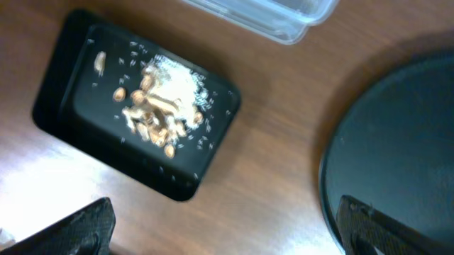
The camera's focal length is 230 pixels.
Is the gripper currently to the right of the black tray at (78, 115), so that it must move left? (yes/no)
Yes.
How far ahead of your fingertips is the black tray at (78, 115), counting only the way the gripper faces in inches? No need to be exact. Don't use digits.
Eleven inches.
